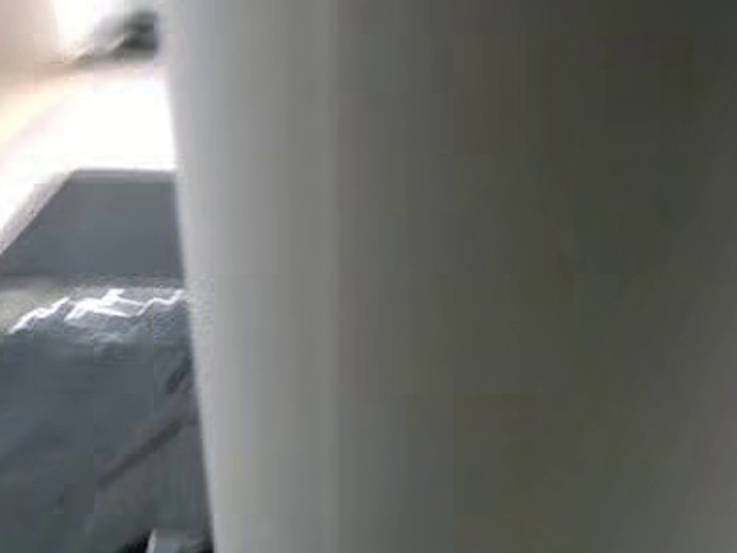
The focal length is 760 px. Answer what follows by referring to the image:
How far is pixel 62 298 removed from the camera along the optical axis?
0.488m

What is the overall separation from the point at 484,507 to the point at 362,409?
1.2 centimetres

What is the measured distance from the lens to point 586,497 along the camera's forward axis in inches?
2.15

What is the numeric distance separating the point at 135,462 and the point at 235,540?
331mm

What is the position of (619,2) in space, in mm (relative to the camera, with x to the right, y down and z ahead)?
(14, -15, 41)

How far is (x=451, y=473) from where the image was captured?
0.054 meters

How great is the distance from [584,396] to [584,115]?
0.061ft

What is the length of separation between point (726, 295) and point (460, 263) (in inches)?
0.64

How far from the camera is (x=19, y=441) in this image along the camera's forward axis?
381 mm

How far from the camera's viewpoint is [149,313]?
0.477 metres

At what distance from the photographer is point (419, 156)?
0.044 metres

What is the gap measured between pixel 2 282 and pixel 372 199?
0.521m

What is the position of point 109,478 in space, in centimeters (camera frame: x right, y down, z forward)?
(-12.5, 9.7, 36.6)

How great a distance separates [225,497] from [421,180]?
0.037 meters

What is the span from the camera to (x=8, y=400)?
404mm

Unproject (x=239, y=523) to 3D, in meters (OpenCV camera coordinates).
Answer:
(-0.011, 0.021, 0.066)

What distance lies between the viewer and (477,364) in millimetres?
50

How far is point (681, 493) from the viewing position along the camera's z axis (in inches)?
2.16
